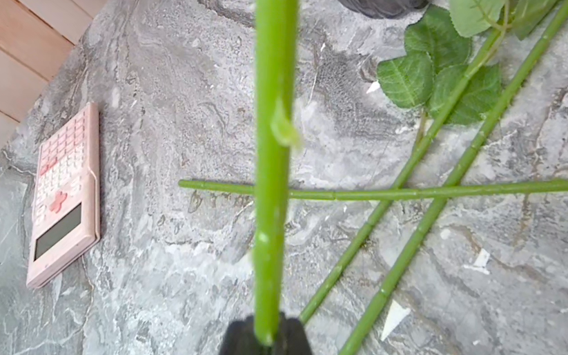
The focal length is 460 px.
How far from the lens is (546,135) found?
0.239 m

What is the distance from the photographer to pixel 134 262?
14.80 inches

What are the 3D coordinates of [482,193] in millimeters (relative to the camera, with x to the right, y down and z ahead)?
(97, 5, 238)

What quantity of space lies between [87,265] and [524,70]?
0.358 m

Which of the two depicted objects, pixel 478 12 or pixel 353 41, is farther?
pixel 353 41

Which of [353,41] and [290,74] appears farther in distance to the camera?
[353,41]

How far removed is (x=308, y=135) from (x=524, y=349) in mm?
168

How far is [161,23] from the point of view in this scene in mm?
517

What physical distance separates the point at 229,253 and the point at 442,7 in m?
0.211

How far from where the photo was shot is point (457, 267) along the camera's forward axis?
0.242 meters

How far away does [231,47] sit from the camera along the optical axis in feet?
1.375

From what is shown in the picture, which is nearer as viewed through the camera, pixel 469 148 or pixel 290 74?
pixel 290 74

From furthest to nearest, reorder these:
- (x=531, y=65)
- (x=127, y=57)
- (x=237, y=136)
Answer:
(x=127, y=57) > (x=237, y=136) > (x=531, y=65)

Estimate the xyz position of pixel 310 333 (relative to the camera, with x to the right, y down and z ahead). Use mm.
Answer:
(13, 75, 272)

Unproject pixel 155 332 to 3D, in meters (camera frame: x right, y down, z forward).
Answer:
(-0.088, 0.093, 0.335)

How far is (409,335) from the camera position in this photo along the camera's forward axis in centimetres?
24.4

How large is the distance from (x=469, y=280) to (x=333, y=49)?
0.181 m

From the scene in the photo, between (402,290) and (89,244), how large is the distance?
27.7 centimetres

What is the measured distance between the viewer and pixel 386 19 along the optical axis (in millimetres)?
329

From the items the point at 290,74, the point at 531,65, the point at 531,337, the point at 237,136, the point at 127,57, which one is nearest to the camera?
the point at 290,74

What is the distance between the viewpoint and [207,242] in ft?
1.120

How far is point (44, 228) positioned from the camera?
440mm

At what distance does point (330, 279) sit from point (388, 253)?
1.38 inches
